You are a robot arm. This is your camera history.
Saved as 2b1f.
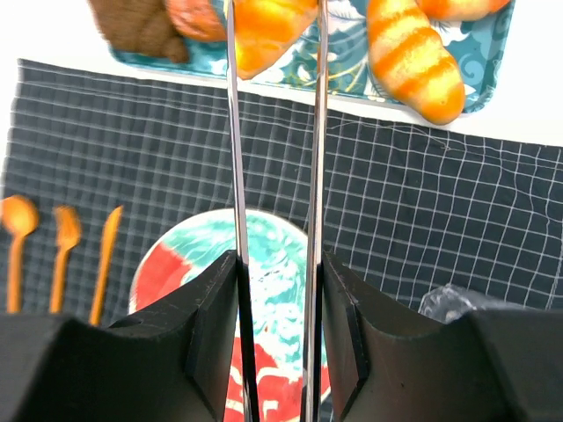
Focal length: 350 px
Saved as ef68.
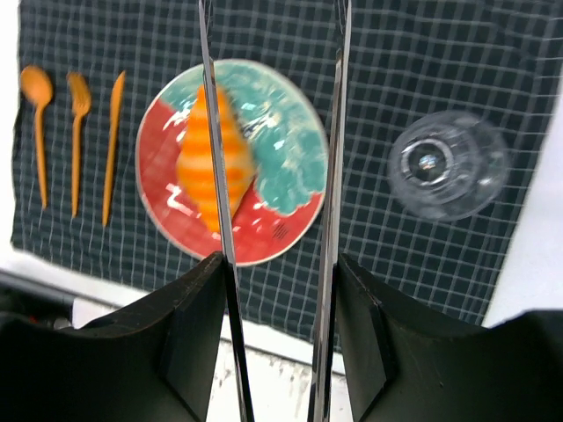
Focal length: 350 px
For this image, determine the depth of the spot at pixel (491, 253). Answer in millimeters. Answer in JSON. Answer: {"result_mm": 346}
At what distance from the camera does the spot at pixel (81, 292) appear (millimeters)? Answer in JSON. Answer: {"result_mm": 480}
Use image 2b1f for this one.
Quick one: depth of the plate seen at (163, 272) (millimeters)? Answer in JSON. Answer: {"result_mm": 347}
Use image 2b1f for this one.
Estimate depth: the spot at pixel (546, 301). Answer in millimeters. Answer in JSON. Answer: {"result_mm": 306}
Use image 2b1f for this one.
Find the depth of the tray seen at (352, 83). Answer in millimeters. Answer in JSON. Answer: {"result_mm": 327}
